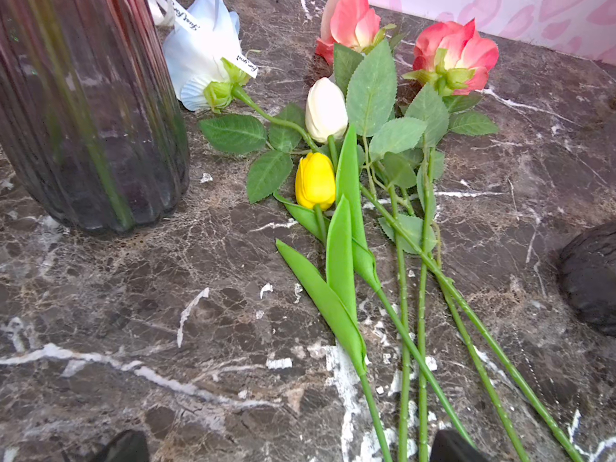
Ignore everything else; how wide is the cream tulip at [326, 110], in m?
roughly 0.036 meters
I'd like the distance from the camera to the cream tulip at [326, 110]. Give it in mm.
About 267 millimeters.
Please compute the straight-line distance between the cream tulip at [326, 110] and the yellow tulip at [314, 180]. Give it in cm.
Looks like 6.7 centimeters.
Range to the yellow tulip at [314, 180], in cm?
It's roughly 24.6 centimeters from the lens.
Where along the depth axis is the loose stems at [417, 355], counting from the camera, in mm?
About 228 millimeters from the camera.
